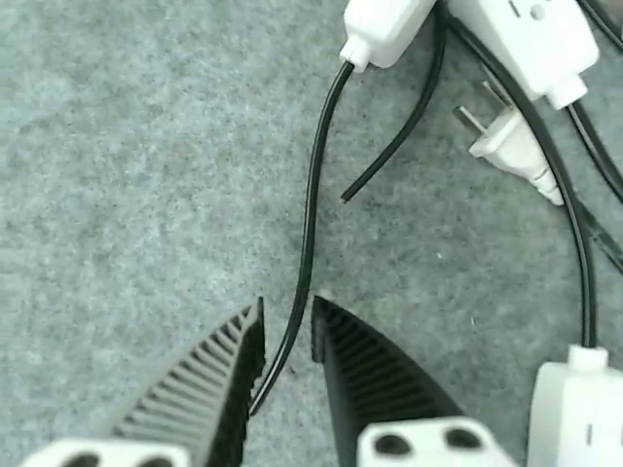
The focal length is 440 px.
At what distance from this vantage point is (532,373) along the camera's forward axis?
15.4 cm

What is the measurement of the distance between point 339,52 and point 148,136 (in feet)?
0.23

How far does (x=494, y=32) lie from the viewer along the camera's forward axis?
13.8 cm

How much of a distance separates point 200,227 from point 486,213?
3.87 inches

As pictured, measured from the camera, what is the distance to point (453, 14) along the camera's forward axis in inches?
5.93

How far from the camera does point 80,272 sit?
150mm

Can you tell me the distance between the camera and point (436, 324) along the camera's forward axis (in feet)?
0.50

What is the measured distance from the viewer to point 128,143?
151 mm

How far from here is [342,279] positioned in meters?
0.15

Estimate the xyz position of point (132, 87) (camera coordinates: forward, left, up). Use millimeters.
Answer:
(151, 58, 48)

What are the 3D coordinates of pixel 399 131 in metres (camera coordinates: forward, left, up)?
(0.152, -0.033, 0.033)

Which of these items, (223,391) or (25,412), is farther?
(25,412)

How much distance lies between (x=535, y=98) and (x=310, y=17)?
0.08 meters

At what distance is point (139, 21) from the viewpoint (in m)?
0.15

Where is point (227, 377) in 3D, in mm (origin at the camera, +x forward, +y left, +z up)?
(91, 15, -31)

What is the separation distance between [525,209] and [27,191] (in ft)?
0.56

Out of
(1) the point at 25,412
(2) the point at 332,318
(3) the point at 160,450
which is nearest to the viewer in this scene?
(3) the point at 160,450

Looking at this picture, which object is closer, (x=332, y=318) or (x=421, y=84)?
(x=332, y=318)

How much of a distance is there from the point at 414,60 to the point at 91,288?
0.13m

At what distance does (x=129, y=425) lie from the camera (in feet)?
0.26

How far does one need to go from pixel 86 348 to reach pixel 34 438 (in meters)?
0.04

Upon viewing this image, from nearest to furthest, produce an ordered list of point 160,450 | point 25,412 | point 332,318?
point 160,450 < point 332,318 < point 25,412
